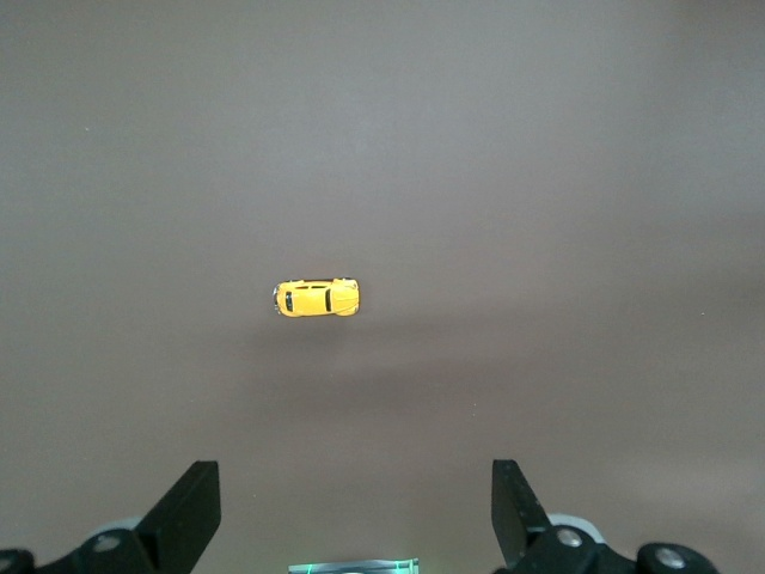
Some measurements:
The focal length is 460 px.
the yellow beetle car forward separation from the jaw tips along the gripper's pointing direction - 42.4 centimeters
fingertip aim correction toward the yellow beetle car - 10.0 centimeters to the left and 1.7 centimeters up
